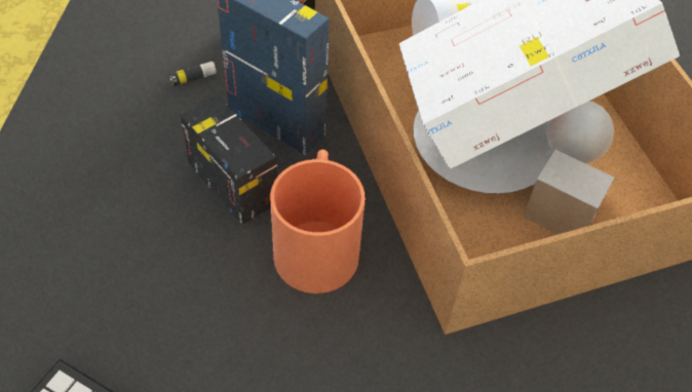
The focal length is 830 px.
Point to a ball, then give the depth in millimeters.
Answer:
(581, 132), 814 millimeters

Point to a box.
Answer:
(535,51)

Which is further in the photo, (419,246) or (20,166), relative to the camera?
(20,166)

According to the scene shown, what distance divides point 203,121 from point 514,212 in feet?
1.066

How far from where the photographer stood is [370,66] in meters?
0.794

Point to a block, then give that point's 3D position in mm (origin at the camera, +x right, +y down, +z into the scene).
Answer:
(567, 194), at (210, -1, 780)

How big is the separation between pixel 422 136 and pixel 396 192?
0.101 metres

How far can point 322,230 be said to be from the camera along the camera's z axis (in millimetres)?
819

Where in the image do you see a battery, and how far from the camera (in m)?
[192,73], 0.926 m

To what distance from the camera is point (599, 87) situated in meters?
0.680

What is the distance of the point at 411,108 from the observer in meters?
0.922

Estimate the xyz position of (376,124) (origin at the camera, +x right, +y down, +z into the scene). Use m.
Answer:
(0.030, -0.070, 0.813)

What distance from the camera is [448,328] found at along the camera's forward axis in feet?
2.471

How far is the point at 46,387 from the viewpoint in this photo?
2.305ft

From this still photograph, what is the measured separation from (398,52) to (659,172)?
0.324 meters

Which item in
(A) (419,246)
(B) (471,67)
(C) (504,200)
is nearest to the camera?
(B) (471,67)

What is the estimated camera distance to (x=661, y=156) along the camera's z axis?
34.23 inches

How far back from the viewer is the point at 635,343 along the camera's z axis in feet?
2.505

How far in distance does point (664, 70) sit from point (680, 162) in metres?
0.096

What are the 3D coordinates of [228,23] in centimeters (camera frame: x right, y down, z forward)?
(-11.3, -16.7, 80.1)

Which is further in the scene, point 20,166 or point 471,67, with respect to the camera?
point 20,166
